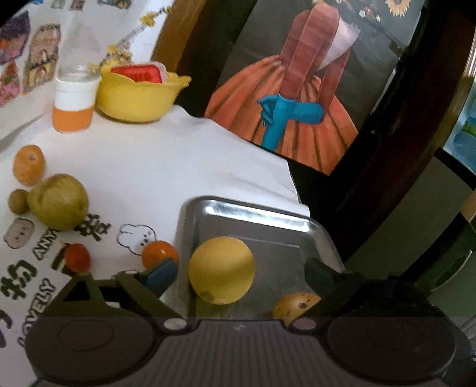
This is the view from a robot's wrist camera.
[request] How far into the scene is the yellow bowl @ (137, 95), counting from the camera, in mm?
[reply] Estimated at 315 millimeters.
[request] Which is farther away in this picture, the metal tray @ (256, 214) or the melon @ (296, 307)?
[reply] The metal tray is more distant.
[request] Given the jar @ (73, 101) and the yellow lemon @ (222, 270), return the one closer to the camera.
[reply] The yellow lemon is nearer.
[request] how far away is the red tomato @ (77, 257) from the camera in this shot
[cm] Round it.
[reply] Approximately 14 centimeters.
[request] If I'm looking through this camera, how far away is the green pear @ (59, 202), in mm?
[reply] About 139 millimeters from the camera.
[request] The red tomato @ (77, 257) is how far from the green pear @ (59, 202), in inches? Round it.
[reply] Around 2 inches.
